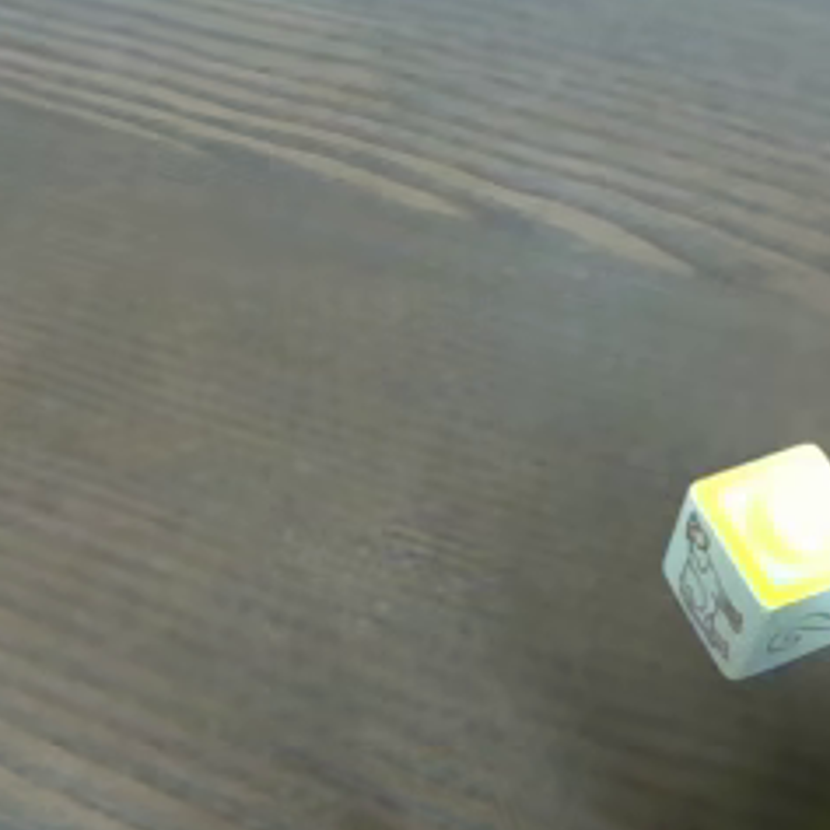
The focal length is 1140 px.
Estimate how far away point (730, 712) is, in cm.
22.2
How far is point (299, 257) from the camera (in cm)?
28.5
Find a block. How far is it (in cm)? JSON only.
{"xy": [779, 555], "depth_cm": 20.8}
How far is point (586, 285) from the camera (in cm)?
28.7
